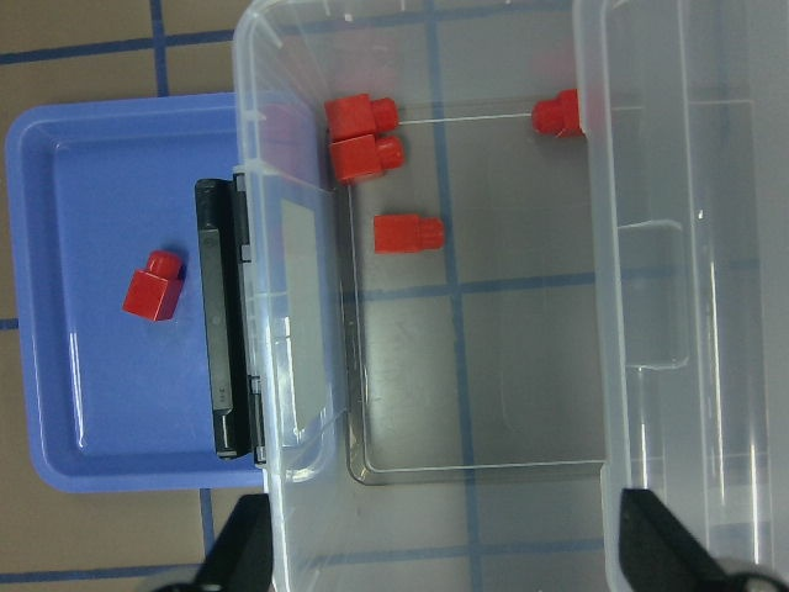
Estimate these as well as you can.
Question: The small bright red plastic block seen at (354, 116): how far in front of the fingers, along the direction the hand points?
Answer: about 32.0 centimetres

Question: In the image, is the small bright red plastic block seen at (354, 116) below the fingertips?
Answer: no

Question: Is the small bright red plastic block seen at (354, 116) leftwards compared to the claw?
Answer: yes

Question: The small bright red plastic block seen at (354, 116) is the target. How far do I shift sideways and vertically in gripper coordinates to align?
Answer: left 5.0 centimetres, up 16.8 centimetres

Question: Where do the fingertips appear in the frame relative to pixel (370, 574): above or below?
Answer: above

